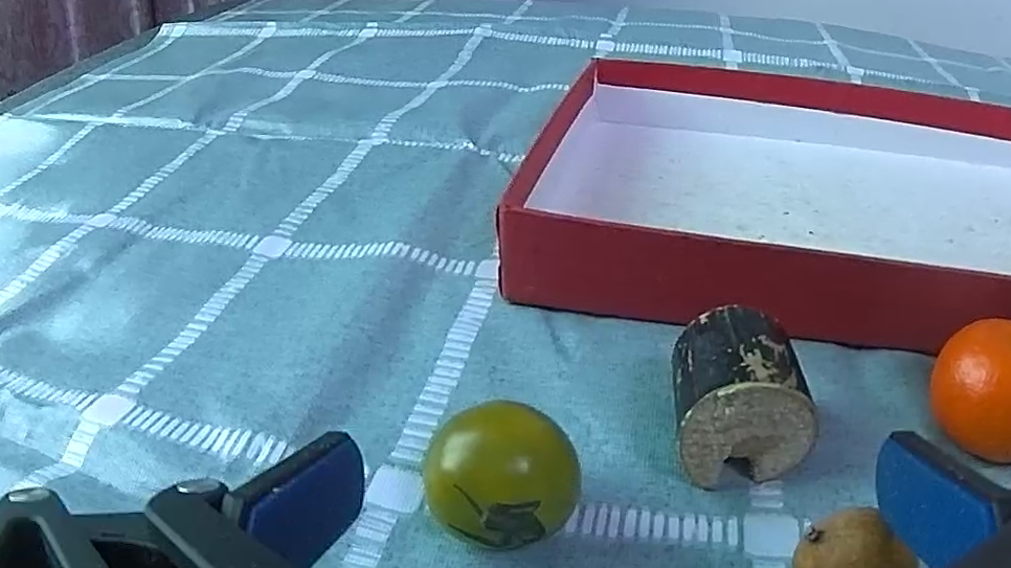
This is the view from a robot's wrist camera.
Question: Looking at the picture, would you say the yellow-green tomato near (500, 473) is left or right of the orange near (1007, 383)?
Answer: Left.

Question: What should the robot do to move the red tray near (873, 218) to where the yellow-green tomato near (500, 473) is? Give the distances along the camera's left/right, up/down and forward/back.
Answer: 13.0cm left, 5.9cm down and 16.6cm back.

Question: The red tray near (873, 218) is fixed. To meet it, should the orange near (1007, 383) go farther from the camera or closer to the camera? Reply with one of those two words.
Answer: Farther.

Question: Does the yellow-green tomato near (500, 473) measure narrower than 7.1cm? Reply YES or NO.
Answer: YES.

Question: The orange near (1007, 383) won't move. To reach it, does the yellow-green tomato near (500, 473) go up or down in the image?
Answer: Up.

